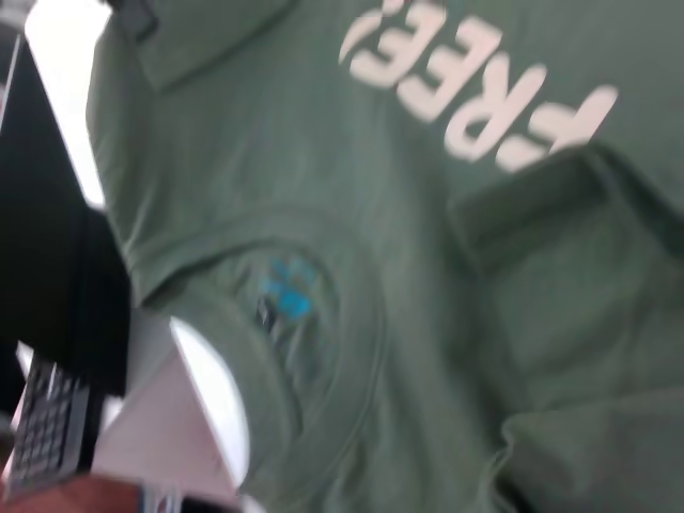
Q1. The surface at (162, 472) is how far from the surface at (351, 307)? Measure in mm. Roughly is fine.
A1. 548

Q2. Does the photo show a round collar? Reply YES or NO.
A2. YES

